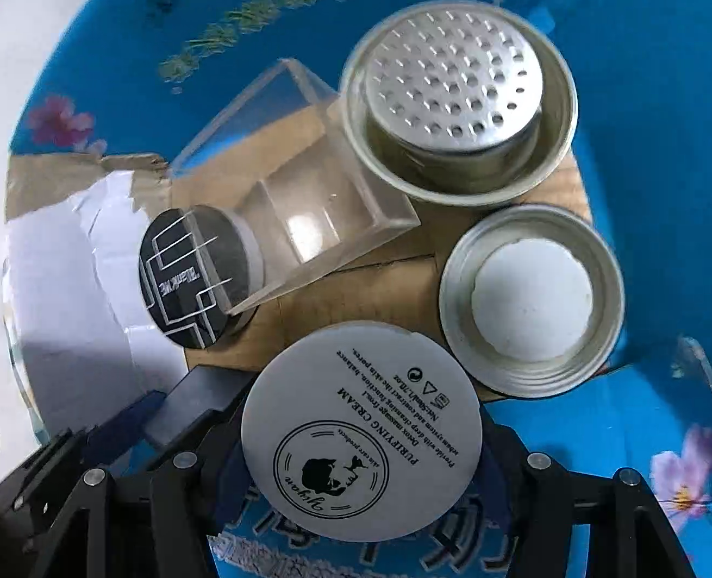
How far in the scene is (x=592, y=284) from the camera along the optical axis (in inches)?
4.09

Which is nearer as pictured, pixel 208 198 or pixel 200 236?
pixel 200 236

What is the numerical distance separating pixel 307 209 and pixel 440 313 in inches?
2.72

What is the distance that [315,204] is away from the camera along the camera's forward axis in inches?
5.40

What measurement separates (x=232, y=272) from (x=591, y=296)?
0.140 metres

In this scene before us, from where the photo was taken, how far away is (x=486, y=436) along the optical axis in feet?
0.267

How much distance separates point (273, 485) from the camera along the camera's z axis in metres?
0.081

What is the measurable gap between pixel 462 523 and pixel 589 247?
4.34 inches

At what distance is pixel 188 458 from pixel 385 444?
0.171 ft

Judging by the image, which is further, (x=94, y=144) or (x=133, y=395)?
(x=133, y=395)

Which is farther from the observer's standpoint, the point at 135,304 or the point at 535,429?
the point at 135,304

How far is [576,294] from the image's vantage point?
10.7cm

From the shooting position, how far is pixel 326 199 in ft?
0.444

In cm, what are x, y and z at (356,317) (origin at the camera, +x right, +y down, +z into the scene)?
(0.0, 1.2, 14.1)

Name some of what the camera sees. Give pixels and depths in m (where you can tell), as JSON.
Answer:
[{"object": "white liner", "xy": [532, 302], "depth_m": 0.113}, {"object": "perforated metal tin", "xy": [459, 101]}, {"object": "white cream jar", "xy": [361, 440], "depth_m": 0.081}]

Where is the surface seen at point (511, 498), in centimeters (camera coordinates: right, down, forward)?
(3.5, 4.7, 5.9)

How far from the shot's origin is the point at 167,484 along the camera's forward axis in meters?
0.059

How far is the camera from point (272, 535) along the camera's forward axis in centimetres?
10.8
